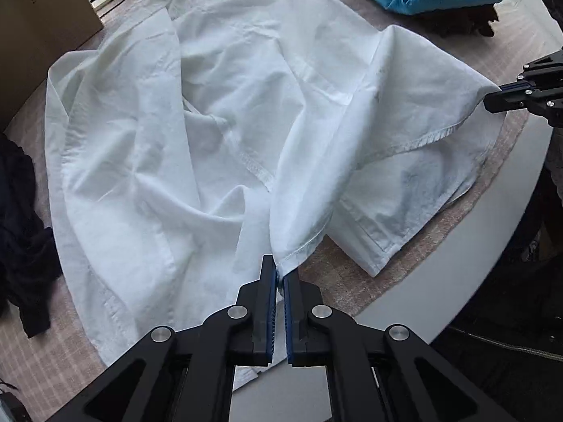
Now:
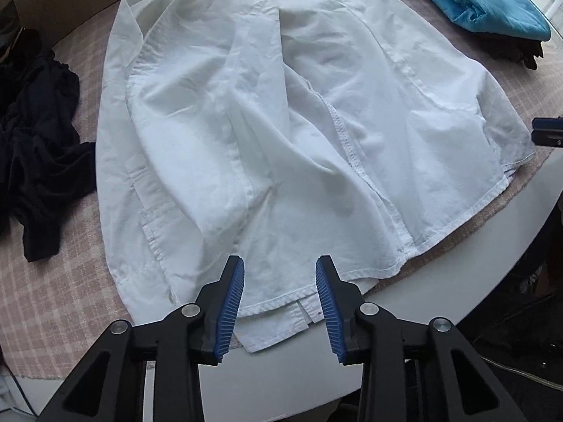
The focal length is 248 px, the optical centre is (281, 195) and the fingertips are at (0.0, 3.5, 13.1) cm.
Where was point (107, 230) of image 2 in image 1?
[79, 308]
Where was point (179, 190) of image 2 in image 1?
[108, 280]
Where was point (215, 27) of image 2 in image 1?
[126, 97]
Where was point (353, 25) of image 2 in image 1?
[263, 52]
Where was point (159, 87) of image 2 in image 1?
[84, 175]
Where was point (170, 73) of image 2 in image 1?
[93, 156]
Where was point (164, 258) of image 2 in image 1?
[124, 329]
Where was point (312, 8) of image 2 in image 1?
[218, 45]
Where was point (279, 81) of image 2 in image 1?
[182, 150]
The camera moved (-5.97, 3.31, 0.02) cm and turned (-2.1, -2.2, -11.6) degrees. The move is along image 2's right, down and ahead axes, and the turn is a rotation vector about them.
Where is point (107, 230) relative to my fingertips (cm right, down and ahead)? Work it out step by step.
Match in image 1: (79, 308)
Lens distortion: too large to triangulate
Depth by eye ≈ 18.1 cm
Right of the camera ≈ -15.6 cm
Down from the camera ≈ 3.1 cm
From the fingertips = (right, down, depth) - fingertips = (-15.6, 3.1, 18.1) - (0.0, 3.5, 13.1) = (-15.6, -0.4, 5.0) cm
Is that point where the fingertips would close? no
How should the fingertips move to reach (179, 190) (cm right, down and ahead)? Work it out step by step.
Match in image 1: (108, 280)
Lens distortion: too large to triangulate
Depth by eye ≈ 15.9 cm
Right of the camera ≈ -6.9 cm
Down from the camera ≈ -0.4 cm
From the fingertips = (right, down, depth) - fingertips = (-6.9, -0.4, 15.9) - (0.0, 3.5, 13.1) = (-6.9, -3.9, 2.8) cm
Is that point where the fingertips would close? no
